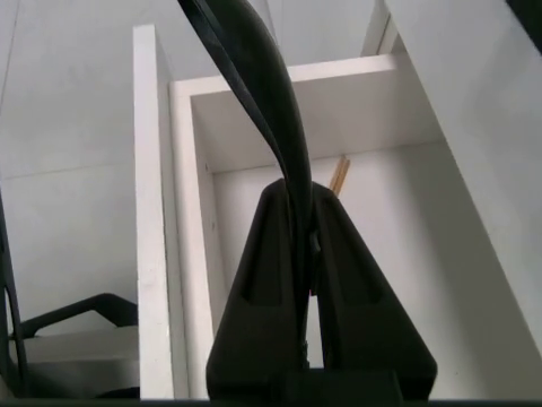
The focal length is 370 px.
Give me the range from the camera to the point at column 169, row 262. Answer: about 22.2 centimetres
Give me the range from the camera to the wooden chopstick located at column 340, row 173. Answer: about 38.3 centimetres
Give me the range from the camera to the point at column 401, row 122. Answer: about 35.3 centimetres
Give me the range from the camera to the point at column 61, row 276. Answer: about 70.7 centimetres
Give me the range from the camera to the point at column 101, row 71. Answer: about 89.3 centimetres
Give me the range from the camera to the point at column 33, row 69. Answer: about 92.4 centimetres
